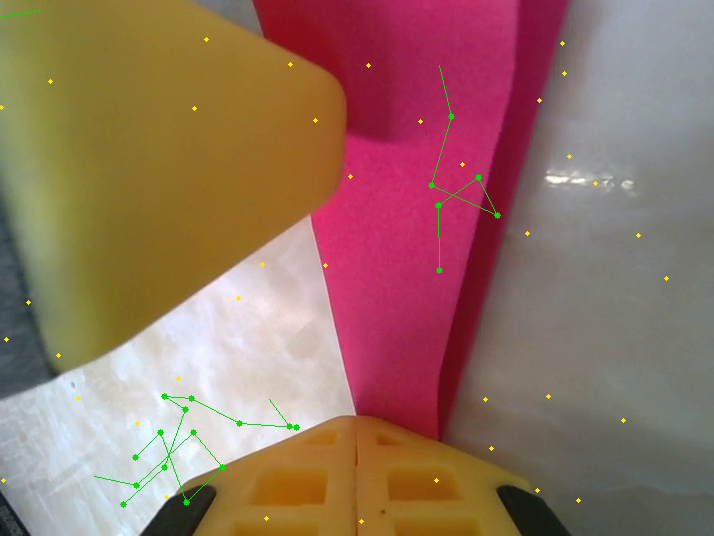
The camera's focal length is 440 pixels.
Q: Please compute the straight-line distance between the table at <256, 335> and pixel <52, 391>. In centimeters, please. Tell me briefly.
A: Just about 18.2 centimeters.
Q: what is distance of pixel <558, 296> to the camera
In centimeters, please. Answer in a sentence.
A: I'd say 6.5 centimeters.
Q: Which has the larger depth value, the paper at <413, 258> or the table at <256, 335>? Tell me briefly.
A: The table, I'd say.
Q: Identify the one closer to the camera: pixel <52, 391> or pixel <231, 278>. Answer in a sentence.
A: It's pixel <231, 278>.
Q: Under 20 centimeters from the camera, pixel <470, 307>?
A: yes
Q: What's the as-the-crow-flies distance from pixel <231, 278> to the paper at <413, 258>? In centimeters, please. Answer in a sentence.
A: My estimate is 5.6 centimeters.
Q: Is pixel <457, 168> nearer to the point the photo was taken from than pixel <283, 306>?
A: yes
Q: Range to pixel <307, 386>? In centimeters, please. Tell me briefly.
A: Looks like 10.2 centimeters.
